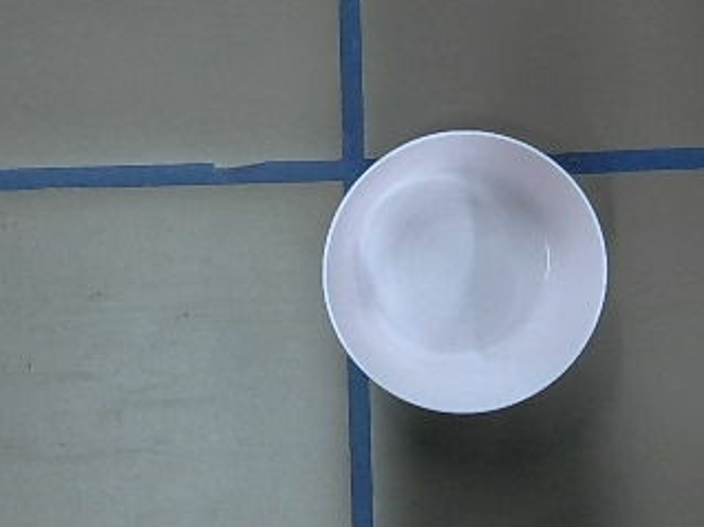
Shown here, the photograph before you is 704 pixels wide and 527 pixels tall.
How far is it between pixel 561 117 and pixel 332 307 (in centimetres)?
13.8

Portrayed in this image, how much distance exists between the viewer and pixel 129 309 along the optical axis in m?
0.479

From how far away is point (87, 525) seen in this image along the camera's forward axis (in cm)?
49.1

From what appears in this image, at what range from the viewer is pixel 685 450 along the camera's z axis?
48.1 cm

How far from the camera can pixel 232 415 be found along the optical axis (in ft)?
1.589

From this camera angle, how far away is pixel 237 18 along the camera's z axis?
1.519ft

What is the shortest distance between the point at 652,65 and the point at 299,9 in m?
0.164

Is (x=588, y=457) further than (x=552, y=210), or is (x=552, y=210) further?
(x=588, y=457)

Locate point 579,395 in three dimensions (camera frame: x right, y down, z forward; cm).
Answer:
(10.6, 6.2, 48.0)

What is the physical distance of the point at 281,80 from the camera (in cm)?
46.6

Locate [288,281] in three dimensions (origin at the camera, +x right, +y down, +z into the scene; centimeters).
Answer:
(-2.9, 0.8, 47.7)

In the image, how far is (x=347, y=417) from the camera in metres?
0.483

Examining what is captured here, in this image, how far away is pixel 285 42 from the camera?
1.521ft

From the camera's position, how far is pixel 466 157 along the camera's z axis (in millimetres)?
450

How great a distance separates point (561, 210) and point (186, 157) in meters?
0.172

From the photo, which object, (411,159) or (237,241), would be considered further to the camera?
(237,241)

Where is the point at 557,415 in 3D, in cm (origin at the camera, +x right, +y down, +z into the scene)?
(9.6, 7.1, 48.1)

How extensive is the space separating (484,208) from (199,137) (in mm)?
134

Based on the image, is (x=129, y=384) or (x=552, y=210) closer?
(x=552, y=210)

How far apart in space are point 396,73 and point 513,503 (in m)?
0.209

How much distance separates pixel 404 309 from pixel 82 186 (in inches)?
6.23
